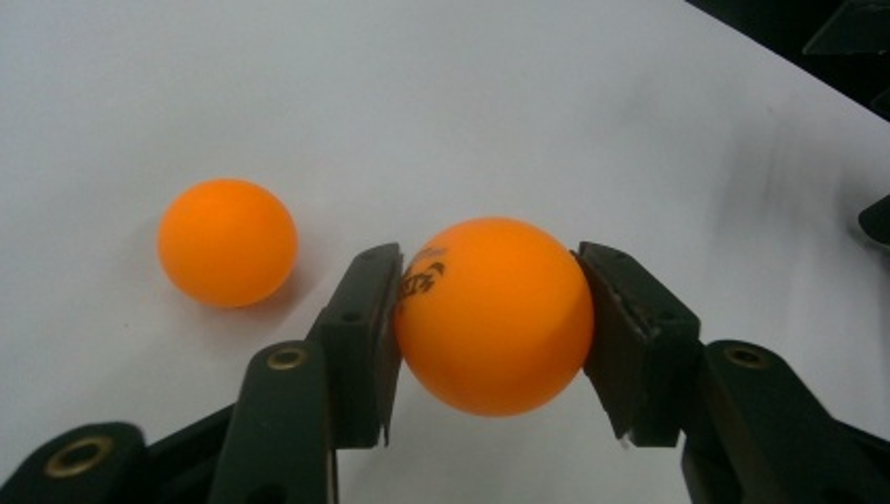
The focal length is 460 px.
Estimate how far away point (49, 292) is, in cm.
14.1
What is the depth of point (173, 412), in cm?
13.3
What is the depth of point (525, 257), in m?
0.072
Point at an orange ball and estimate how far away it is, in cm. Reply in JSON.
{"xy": [492, 322], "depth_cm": 6.8}
